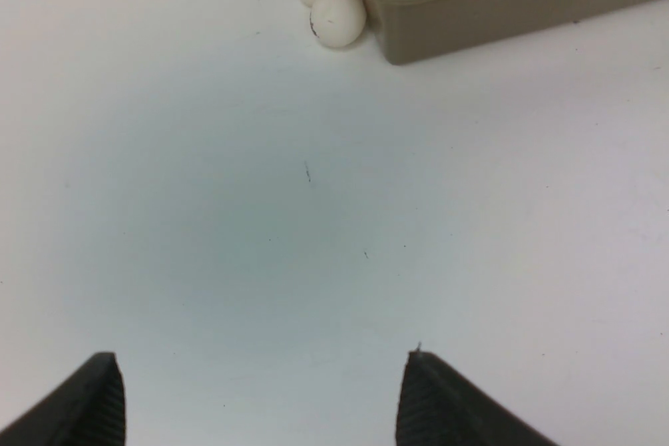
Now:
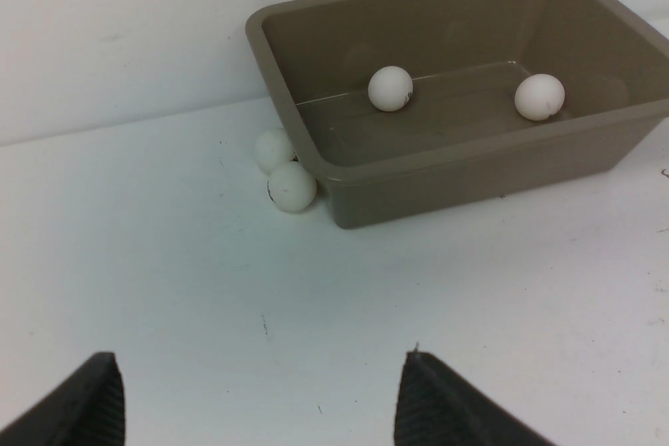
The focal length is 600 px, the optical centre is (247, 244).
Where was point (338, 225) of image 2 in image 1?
[390, 61]
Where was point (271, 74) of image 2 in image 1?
out of view
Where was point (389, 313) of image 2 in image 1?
[444, 154]
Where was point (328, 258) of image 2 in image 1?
[377, 98]
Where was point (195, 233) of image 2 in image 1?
[231, 75]
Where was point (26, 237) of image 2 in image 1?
[53, 85]
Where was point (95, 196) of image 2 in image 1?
[122, 38]
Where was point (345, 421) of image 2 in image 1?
[393, 265]
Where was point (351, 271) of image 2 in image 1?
[403, 112]
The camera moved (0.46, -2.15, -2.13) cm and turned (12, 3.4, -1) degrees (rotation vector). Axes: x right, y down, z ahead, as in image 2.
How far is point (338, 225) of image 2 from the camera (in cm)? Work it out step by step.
Same point in image 1: (390, 61)
Lens distortion: small
With the camera's turn undone = (390, 61) rotated by (-12, -3.4, 1) degrees = (350, 195)
Disparity in y = 195 - 225 = -30 px
Pixels from centre = 195 - 244 = -49 px
Depth = (focal length * move down - pixels from centre * move ahead) / disparity = (600 * (-2.15) - (-49) * (-2.13)) / (-30) = (-1290 - 104.37) / (-30) = -1394.37 / (-30) = 46.5 cm
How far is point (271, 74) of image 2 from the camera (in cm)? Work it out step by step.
Same point in image 1: out of view, so can't triangulate
Depth by eye: about 44.9 cm
